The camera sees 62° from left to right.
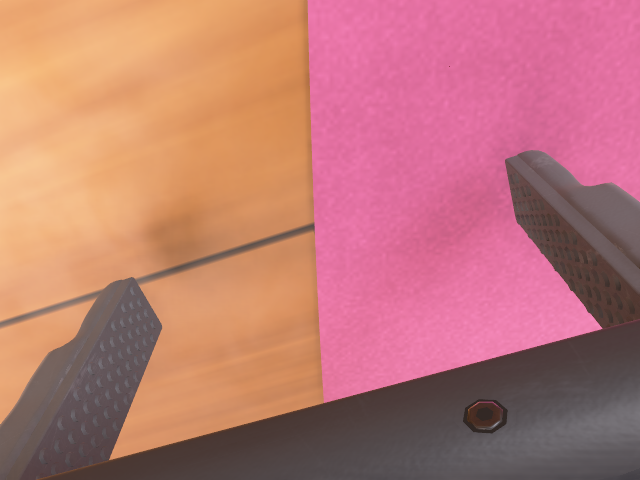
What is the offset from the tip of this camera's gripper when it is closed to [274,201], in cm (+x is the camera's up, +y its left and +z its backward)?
(1.5, 1.5, -1.3)

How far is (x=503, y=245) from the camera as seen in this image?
177mm

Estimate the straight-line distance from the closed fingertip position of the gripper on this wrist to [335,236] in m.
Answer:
0.02

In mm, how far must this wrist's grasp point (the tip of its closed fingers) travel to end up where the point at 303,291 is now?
33

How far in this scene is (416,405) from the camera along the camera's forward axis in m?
0.06

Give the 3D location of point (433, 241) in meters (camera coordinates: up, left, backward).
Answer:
(0.000, -0.037, -0.176)

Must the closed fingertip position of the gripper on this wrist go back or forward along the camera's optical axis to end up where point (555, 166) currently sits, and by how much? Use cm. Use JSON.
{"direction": "back", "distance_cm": 2.6}

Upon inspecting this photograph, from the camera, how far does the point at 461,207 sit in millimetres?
170

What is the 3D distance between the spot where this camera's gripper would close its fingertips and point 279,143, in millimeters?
34

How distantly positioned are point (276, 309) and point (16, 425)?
0.09 m

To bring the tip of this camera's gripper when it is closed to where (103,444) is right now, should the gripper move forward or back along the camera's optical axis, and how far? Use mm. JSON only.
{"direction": "back", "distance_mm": 34}

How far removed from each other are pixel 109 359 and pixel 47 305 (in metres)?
0.07

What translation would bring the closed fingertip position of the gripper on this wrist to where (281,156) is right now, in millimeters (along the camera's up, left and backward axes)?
(28, 12, -6)

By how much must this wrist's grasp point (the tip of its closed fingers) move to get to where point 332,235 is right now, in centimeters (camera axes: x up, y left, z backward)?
(0.4, -0.4, -1.7)

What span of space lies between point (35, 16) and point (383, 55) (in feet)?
0.31

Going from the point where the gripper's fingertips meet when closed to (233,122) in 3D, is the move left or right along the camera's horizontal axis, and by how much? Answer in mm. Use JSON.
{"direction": "left", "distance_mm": 26}

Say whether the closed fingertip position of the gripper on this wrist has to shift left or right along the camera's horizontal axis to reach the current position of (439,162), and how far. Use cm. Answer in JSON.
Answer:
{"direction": "right", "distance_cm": 3.6}

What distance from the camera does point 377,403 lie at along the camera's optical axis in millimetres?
65

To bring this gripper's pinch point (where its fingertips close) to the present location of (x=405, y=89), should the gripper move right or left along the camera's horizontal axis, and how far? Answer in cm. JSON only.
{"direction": "right", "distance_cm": 2.4}

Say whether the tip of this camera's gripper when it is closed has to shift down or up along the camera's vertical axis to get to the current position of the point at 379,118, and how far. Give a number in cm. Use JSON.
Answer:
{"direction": "up", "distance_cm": 3.8}
